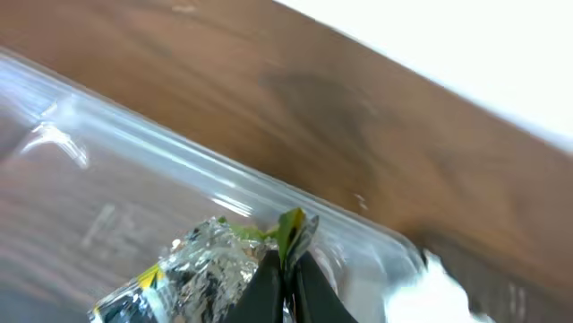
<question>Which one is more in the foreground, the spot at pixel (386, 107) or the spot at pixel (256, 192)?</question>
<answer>The spot at pixel (256, 192)</answer>
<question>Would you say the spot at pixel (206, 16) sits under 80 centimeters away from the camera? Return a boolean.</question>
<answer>True</answer>
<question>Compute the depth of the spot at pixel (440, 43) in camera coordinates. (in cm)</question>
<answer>29.4 centimeters</answer>
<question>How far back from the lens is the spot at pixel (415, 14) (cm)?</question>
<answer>27.9 centimeters</answer>
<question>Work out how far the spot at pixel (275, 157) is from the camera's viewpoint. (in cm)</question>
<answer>27.6 centimeters</answer>
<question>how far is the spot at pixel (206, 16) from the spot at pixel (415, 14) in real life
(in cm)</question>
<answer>21.3 centimeters</answer>
